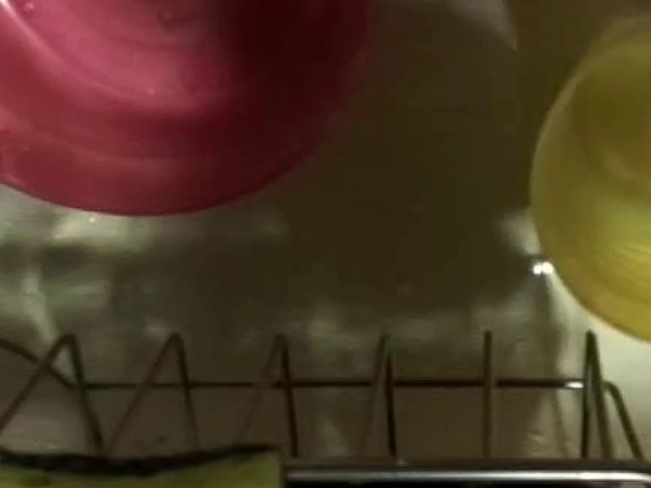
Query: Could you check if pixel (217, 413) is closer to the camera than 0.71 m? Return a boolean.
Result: True
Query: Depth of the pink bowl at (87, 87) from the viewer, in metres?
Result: The pink bowl at (87, 87) sits about 0.319 m away.
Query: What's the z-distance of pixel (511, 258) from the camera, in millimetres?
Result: 323 mm or so.
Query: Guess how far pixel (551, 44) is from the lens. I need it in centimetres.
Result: Somewhere near 30.4 cm.
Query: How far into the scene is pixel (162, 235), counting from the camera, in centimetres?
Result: About 33.4 cm from the camera.
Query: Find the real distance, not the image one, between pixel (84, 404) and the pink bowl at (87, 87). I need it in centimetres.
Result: Roughly 8.9 cm.
